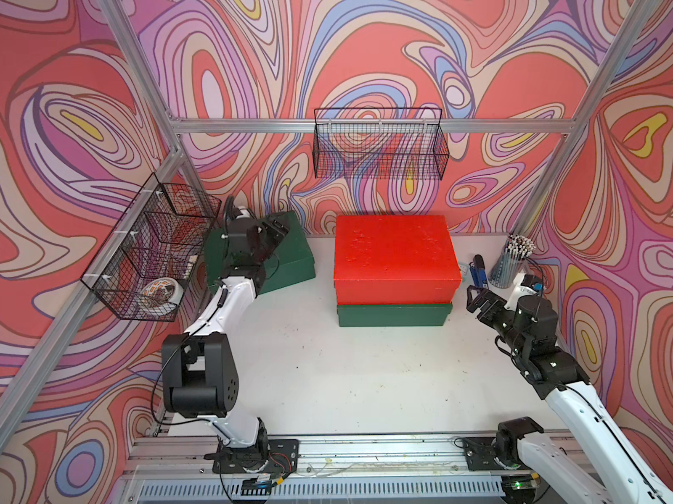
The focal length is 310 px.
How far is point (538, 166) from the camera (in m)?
1.040
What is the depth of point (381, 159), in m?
1.030
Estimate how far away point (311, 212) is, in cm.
118.5
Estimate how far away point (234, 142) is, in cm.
96.9
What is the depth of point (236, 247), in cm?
65.6
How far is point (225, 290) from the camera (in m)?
0.572
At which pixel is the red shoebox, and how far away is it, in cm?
(377, 260), 86.9 cm
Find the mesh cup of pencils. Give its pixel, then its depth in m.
(507, 269), 1.004 m
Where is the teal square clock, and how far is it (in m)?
(465, 273), 1.079 m
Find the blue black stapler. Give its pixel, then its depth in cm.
(477, 269), 107.6 cm
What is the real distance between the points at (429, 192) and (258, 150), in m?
0.607
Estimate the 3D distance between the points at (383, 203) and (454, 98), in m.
0.412
